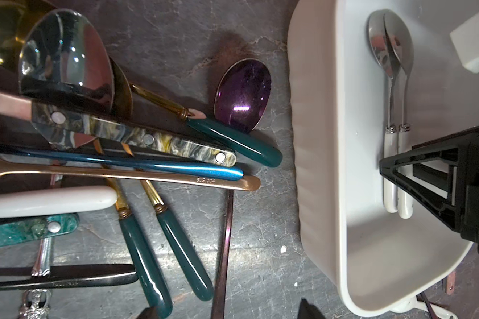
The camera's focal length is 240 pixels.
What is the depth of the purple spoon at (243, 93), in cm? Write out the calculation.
Actual size ≈ 3.5 cm
Edges: (219, 85), (267, 101)
Apparent size = √((267 - 219)² + (101 - 85)²) = 51 px
Depth = focal length · actual size / apparent size = 240 · 3.5 / 51 = 16.5 cm
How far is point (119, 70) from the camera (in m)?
0.13
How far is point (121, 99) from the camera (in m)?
0.14
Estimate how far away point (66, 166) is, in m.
0.14
